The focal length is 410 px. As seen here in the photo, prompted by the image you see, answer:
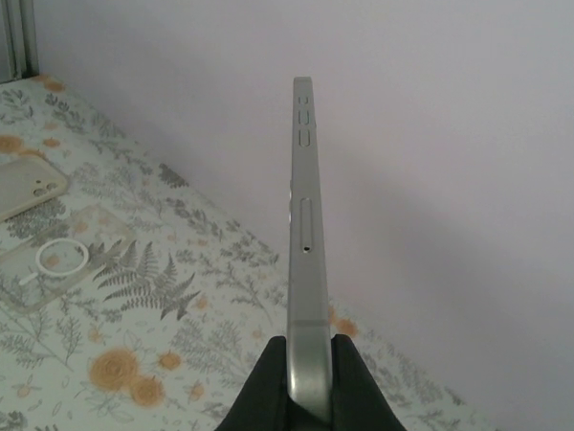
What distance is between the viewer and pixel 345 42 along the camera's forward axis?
40.7cm

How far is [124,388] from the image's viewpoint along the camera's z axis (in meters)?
0.42

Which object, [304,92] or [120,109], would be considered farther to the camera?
[120,109]

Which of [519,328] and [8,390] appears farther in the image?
[519,328]

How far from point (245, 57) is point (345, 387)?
471mm

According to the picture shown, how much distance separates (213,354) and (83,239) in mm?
217

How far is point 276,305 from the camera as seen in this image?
21.69 inches

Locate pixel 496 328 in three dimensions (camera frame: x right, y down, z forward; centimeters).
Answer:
(24.3, 13.2, 46.4)

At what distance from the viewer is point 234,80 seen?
509 millimetres

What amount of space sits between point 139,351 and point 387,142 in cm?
35.0

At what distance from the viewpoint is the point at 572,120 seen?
0.33m

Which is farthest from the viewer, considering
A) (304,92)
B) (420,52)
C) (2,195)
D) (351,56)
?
(2,195)

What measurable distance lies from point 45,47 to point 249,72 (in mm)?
419

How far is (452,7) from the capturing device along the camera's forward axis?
0.34 meters

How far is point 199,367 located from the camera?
462 mm

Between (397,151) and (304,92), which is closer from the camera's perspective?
(304,92)

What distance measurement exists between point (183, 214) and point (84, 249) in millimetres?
140

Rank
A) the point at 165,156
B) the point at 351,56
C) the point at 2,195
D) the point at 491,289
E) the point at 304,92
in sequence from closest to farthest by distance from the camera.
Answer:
the point at 304,92 → the point at 351,56 → the point at 491,289 → the point at 2,195 → the point at 165,156

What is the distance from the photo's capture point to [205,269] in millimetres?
551

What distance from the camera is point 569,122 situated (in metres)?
0.33

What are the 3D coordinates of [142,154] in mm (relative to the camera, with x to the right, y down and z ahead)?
(-227, -96, 656)

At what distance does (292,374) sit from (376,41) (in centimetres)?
38.0

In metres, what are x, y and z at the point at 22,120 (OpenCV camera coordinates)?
(-0.390, -0.141, 0.621)
